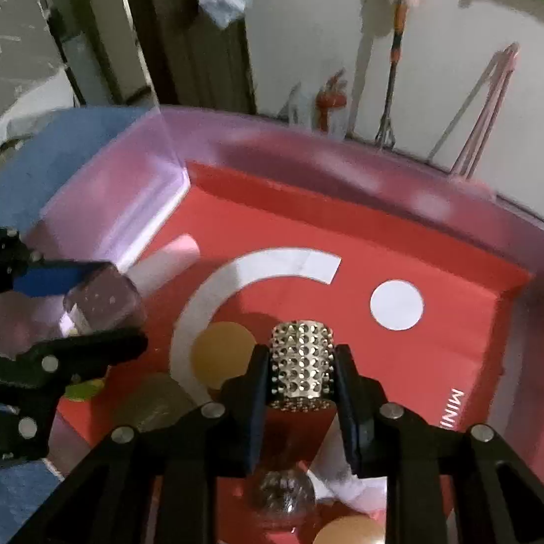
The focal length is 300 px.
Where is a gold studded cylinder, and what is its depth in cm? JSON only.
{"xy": [303, 354], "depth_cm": 10.7}
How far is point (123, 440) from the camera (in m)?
0.062
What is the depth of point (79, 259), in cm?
18.7
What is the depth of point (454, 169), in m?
1.119
